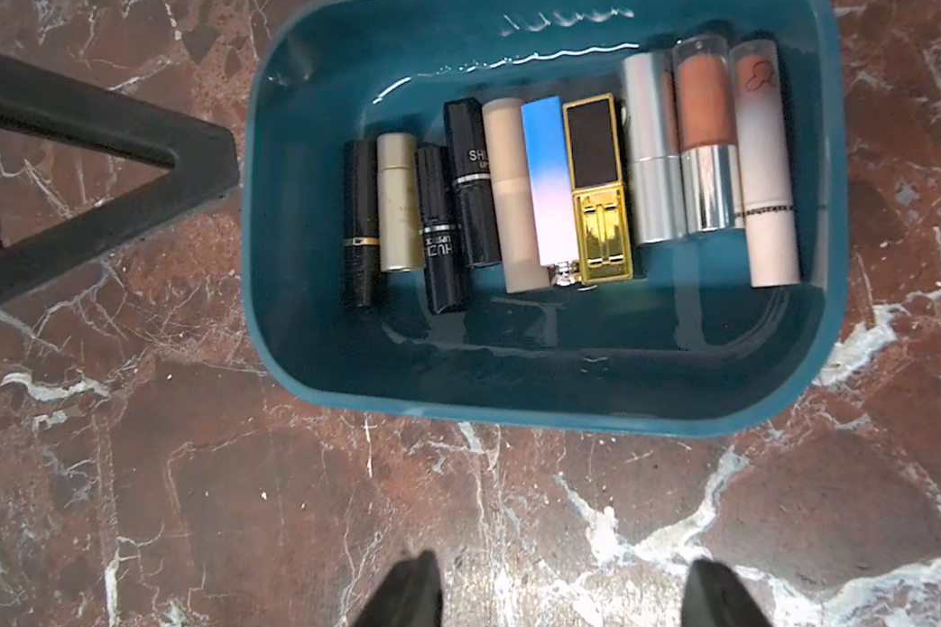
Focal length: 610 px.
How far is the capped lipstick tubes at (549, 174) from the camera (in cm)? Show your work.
Actual span ~ 7.2 cm
Opposite edges: (540, 99), (561, 270)
Span in pixels = sqrt((561 - 540)**2 + (270 - 99)**2) = 172 px
Distance from the camera = focal length * actual span / span in pixels = 610 * 7.2 / 172 = 25.5 cm
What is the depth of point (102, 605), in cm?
38.7
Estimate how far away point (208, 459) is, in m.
0.36
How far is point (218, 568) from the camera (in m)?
0.35
